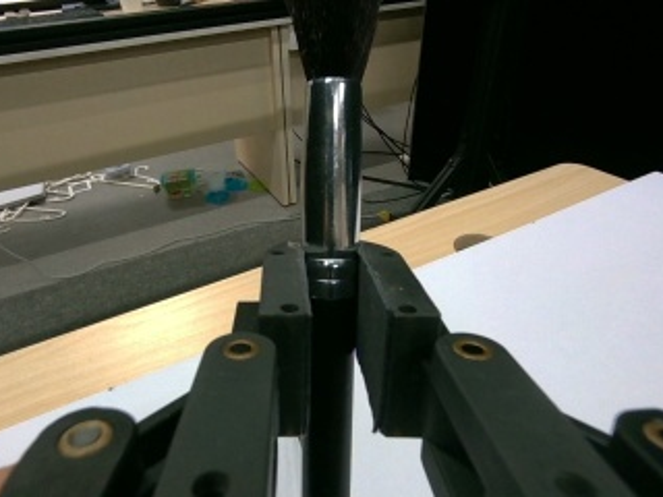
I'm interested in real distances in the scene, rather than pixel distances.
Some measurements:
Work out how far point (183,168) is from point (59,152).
0.70 metres.
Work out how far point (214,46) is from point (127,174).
1.03 metres.
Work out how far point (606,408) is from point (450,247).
0.20 metres.
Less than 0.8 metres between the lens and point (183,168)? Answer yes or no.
No.
